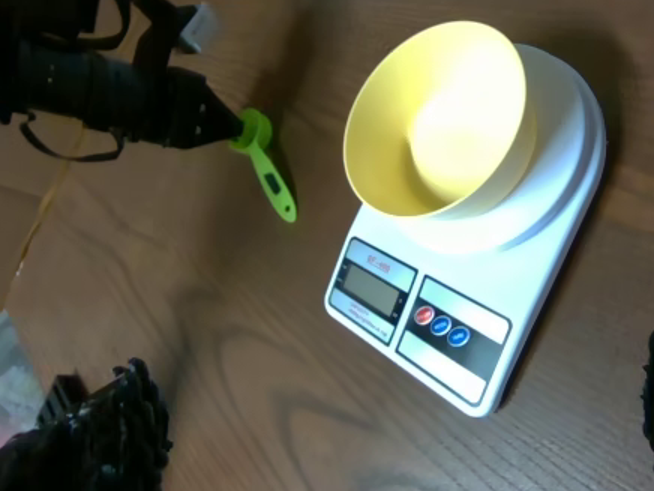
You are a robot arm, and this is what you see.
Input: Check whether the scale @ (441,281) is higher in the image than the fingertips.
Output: yes
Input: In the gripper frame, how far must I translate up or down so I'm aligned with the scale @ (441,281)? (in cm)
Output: down: 9.0 cm
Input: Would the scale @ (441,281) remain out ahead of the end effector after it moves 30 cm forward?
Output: no
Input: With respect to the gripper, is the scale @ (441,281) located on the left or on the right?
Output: right
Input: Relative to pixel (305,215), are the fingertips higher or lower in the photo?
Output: lower
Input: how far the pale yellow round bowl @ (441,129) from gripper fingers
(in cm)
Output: 24.3 cm
